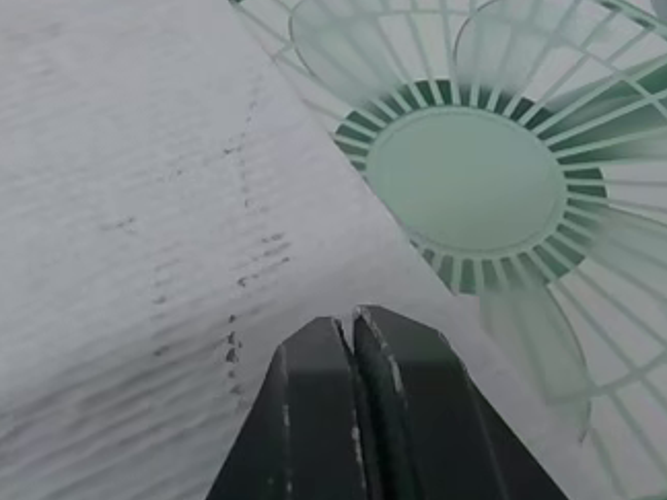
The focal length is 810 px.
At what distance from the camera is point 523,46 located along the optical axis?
14.7 centimetres

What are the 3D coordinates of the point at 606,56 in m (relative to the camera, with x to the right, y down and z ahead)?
(0.048, -0.034, 0.147)

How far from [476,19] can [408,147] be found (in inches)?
1.39

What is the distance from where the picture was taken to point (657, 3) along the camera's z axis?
15.7cm

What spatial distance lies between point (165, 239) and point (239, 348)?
20 millimetres

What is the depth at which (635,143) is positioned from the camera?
0.441 feet

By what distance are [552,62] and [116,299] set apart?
87mm

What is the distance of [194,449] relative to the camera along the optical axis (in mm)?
95

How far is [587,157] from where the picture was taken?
0.432ft

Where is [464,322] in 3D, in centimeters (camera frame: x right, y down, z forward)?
(1.7, 1.0, 11.0)

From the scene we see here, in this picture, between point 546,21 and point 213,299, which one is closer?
point 213,299

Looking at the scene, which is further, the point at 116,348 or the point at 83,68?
the point at 83,68

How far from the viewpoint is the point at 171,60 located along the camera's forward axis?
0.435ft

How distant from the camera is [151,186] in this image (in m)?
0.117

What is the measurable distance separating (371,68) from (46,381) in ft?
0.248

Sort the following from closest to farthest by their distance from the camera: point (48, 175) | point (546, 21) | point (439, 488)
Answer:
point (439, 488) → point (48, 175) → point (546, 21)

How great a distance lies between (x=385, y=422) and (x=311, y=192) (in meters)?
0.052

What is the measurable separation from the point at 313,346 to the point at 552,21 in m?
0.091

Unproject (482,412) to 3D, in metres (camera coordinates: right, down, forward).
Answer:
(0.014, 0.015, 0.077)

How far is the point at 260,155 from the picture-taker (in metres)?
0.123

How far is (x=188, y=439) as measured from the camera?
96 mm

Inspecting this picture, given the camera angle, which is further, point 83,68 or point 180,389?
point 83,68

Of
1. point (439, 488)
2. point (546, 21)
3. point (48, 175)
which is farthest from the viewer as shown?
point (546, 21)
